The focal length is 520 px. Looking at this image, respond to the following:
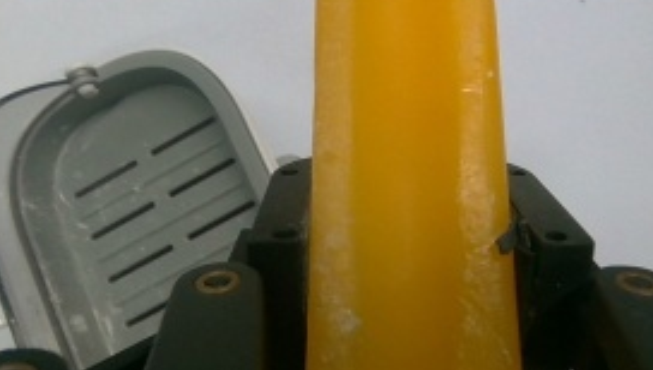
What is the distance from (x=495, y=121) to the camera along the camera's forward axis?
0.280ft

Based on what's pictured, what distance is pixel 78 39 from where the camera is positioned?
0.778 feet

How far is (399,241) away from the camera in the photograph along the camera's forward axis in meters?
0.079

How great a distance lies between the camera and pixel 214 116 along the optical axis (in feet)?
0.592

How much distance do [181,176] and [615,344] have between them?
0.480 feet

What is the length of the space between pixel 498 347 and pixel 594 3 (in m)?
0.232

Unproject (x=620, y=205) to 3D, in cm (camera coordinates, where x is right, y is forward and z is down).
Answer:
(13.0, 22.1, 0.9)

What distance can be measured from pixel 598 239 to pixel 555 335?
6.29 inches

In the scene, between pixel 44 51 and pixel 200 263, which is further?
pixel 44 51

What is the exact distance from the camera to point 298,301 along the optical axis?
8.3cm

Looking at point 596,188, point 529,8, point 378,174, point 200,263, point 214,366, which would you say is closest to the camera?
point 214,366

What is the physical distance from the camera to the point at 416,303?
7.7 centimetres

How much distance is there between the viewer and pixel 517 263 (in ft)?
0.262

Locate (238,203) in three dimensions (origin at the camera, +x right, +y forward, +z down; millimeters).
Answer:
(-28, 174, 6)

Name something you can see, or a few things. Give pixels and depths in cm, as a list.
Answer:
- grey slotted dish [114,200]: 18.3 cm
- yellow-orange bar [409,82]: 8.8 cm

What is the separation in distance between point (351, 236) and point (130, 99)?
13.4 centimetres

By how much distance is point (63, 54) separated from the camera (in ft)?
0.772

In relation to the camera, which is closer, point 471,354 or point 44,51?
point 471,354
